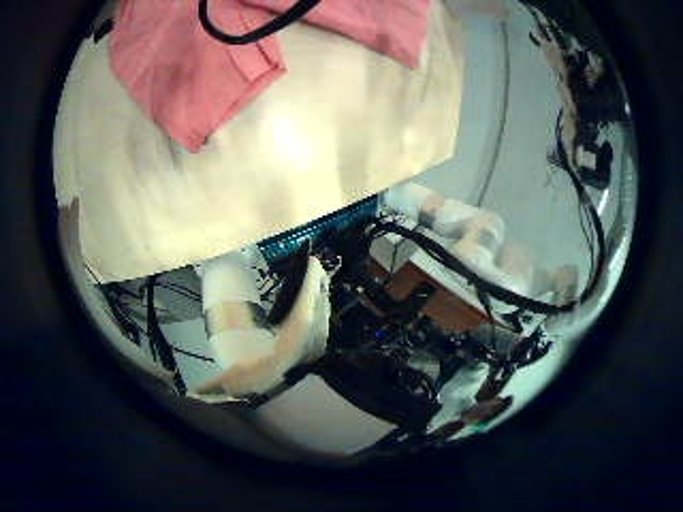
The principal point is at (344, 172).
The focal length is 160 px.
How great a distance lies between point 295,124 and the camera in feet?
0.672

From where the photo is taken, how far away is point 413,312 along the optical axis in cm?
18.3

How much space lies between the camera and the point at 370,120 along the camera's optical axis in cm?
27.7

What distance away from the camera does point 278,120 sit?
0.190 metres

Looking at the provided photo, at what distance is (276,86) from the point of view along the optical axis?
0.173 m

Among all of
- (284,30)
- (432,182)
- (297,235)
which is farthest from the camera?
(432,182)

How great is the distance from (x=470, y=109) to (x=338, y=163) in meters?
1.006

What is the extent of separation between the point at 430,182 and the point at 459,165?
0.929 feet

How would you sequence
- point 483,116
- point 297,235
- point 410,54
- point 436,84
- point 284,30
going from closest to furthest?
point 284,30
point 410,54
point 297,235
point 436,84
point 483,116

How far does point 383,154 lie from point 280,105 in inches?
8.65

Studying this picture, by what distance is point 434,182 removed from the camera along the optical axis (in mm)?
1149

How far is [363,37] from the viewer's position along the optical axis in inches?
7.57

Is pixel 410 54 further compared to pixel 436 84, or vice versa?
pixel 436 84

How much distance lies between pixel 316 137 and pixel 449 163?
1104 millimetres

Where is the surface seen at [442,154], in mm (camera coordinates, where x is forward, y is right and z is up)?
(528, 358, 65)

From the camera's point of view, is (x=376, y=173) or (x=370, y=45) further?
(x=376, y=173)

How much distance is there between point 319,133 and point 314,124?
1.4cm

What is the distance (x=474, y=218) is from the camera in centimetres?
27.3

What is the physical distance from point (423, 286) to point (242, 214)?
0.310 metres

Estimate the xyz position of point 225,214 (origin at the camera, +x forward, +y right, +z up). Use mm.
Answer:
(184, -161, -57)

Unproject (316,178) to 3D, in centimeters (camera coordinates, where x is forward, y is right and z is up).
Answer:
(25.4, -4.3, -0.9)

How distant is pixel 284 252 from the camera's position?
0.323m

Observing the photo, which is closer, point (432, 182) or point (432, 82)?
point (432, 82)
